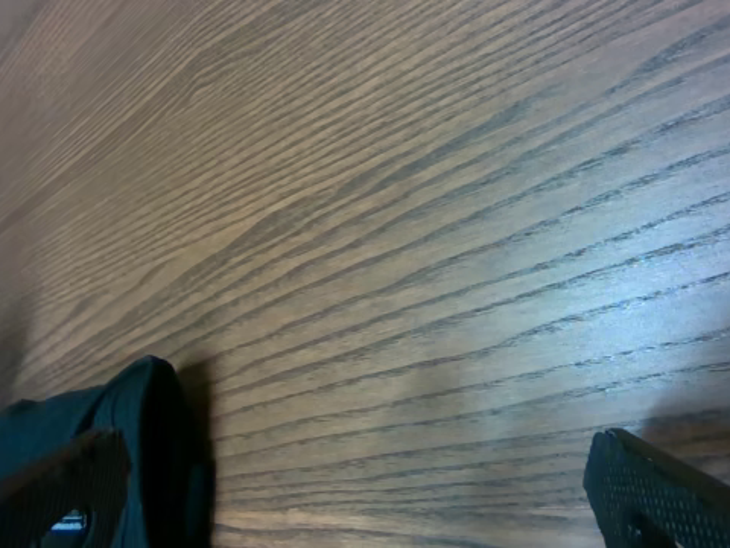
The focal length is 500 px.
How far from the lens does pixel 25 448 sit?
0.799 ft

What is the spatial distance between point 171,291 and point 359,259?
0.379 feet

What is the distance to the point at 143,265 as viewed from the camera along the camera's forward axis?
262 mm

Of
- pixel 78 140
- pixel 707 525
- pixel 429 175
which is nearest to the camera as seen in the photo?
pixel 707 525

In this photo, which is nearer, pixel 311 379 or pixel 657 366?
pixel 657 366

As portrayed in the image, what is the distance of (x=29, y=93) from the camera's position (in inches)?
14.77

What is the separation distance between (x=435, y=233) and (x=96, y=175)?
0.780 ft

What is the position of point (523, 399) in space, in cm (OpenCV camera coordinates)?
(4.7, 3.7, 14.5)

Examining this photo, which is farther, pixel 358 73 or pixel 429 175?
pixel 358 73

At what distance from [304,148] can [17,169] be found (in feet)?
0.975

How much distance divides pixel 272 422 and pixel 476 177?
0.124 m

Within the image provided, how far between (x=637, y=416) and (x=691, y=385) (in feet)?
0.049

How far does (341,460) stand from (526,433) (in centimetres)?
6.9

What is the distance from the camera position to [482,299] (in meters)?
0.156

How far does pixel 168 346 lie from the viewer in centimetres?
24.3

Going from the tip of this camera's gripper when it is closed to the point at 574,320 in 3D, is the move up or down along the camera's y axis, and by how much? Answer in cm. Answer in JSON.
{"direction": "up", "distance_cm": 2.1}

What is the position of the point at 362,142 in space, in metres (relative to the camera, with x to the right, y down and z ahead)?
(-0.001, -0.050, 0.188)

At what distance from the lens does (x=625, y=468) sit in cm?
8.2

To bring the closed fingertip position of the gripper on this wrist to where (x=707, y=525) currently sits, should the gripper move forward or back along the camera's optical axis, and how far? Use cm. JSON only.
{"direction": "back", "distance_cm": 3.1}

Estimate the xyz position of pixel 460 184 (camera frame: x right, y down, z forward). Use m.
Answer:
(0.031, -0.030, 0.164)

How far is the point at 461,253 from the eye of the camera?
0.529 feet

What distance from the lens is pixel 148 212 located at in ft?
0.872

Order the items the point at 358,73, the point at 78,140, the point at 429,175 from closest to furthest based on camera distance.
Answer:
the point at 429,175 < the point at 358,73 < the point at 78,140

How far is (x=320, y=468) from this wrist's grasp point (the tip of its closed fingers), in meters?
0.098

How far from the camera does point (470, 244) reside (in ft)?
0.524

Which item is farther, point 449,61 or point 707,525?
point 449,61

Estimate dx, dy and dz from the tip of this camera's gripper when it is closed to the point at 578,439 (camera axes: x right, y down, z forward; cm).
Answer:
(6.0, 1.1, 4.1)
